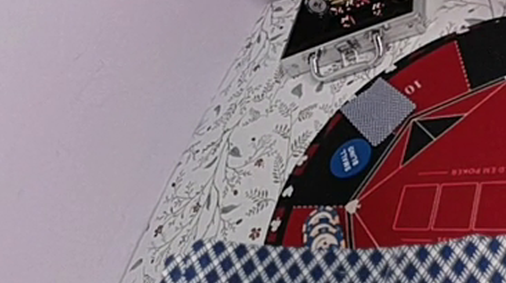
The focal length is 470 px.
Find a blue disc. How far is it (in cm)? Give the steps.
Position in the image: (351, 160)
Opposite edges: (334, 175), (368, 142)
Apparent span = sqrt((368 - 334)^2 + (175 - 142)^2) = 47 px
Real span: about 4.9 cm
Distance = focal length * real span / apparent span = 470 * 4.9 / 47 = 49.0 cm
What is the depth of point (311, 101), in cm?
59.2
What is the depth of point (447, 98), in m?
0.456
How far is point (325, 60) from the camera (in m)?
0.602
